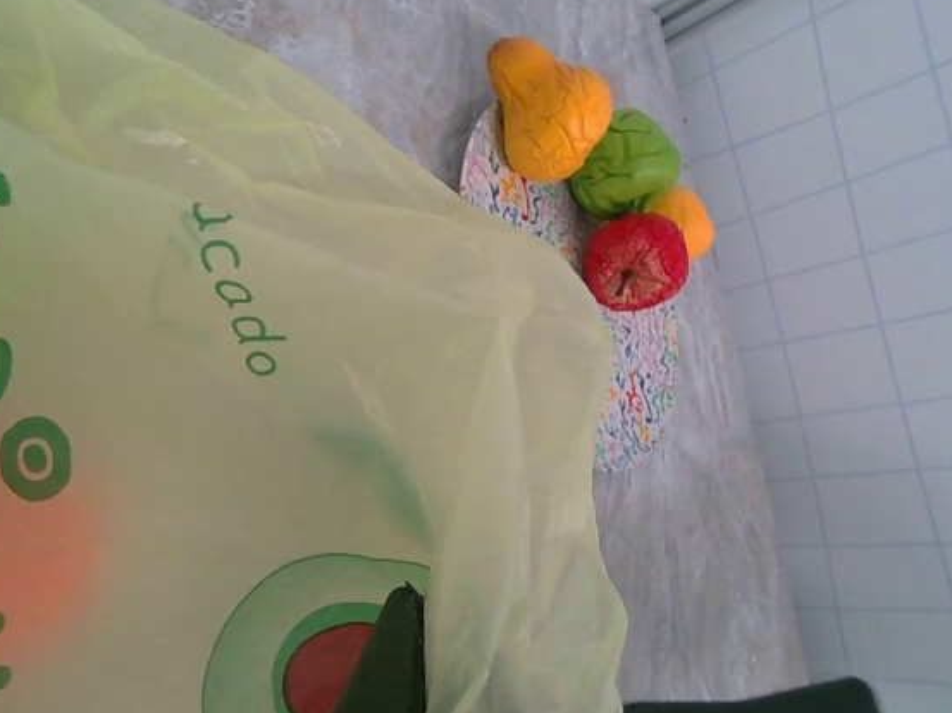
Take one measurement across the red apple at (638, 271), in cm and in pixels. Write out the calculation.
Physical span ≈ 5.9 cm
Edges: (618, 219), (652, 305)
Span in the image = √((652 - 618)² + (305 - 219)²) = 92 px
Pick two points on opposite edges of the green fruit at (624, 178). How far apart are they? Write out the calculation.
Physical span ≈ 6.7 cm
Edges: (598, 216), (660, 127)
Span in the image = √((660 - 598)² + (216 - 127)²) = 108 px
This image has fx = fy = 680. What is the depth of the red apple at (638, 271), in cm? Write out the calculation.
Distance = focal length × physical span / span in the image = 680 × 5.9 / 92 = 43.6 cm
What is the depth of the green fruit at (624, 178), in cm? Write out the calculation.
Distance = focal length × physical span / span in the image = 680 × 6.7 / 108 = 42.2 cm
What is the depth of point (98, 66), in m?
0.217
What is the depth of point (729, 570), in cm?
55.4
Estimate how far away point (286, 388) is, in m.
0.229
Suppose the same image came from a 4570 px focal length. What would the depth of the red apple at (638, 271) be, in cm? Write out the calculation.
Distance = focal length × physical span / span in the image = 4570 × 5.9 / 92 = 293.1 cm
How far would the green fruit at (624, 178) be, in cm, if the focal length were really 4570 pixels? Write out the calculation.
Distance = focal length × physical span / span in the image = 4570 × 6.7 / 108 = 283.5 cm
